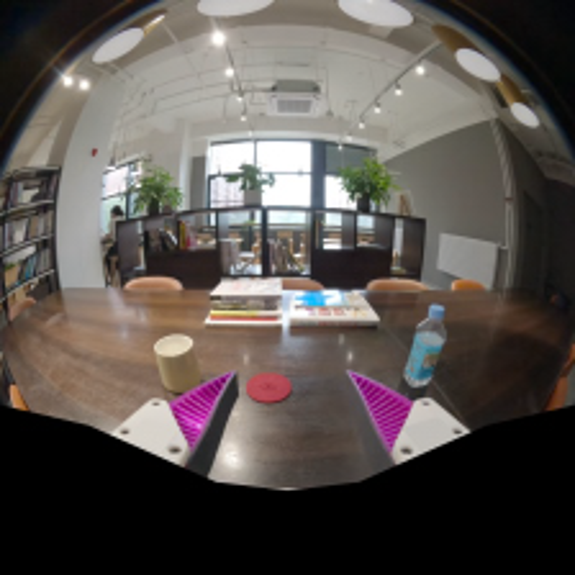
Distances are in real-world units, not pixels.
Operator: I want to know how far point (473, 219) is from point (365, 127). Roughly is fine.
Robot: 4.2 m
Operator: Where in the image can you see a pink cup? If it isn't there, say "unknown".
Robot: unknown
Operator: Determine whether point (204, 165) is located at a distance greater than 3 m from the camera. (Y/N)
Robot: Y
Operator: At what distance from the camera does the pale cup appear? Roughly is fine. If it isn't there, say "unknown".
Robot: 0.3 m
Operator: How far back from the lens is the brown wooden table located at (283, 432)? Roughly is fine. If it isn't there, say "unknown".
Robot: 0.3 m
